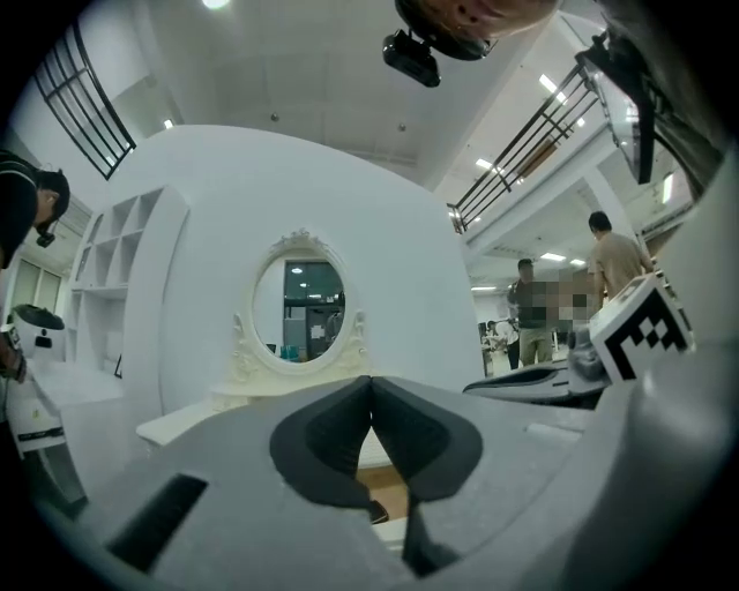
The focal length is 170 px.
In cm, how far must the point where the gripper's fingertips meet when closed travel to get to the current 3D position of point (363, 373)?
71.7

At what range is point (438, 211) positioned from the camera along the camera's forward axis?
3.888ft

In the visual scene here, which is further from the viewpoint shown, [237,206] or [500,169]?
[500,169]

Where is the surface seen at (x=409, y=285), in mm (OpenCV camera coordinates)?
(225, -50, 962)

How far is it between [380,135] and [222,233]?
182.04 inches

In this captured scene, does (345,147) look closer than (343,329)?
No

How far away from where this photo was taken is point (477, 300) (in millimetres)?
5106

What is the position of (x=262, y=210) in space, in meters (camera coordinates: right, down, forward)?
(-0.633, -0.500, 0.883)

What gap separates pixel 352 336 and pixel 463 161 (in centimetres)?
551.1

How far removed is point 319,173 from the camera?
1038 millimetres

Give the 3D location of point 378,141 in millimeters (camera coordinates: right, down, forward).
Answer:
(228, -3916, 3593)

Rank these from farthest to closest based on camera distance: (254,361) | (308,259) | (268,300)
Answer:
(308,259) > (268,300) > (254,361)

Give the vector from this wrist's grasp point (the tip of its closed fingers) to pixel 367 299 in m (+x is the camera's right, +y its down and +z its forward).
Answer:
(-0.015, -0.028, 0.778)

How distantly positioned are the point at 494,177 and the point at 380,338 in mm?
3630

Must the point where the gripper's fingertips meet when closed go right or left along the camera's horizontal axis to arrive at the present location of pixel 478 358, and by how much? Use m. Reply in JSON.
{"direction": "right", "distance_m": 0.668}

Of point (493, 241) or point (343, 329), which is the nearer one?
point (343, 329)

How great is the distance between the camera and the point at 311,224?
3.036ft

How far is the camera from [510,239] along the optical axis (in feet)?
9.184

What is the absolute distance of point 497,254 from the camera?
3.396 meters

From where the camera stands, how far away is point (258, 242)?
2.727 ft

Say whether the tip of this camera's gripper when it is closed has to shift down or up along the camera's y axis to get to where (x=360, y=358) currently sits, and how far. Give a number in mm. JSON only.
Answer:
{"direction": "down", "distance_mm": 242}

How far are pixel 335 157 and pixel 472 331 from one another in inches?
62.06

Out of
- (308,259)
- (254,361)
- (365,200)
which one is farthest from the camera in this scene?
(365,200)

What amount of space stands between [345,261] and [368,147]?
4.641 metres

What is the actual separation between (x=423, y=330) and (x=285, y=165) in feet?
4.683

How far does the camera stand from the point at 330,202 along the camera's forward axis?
0.992 m

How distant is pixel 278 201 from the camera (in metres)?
0.920
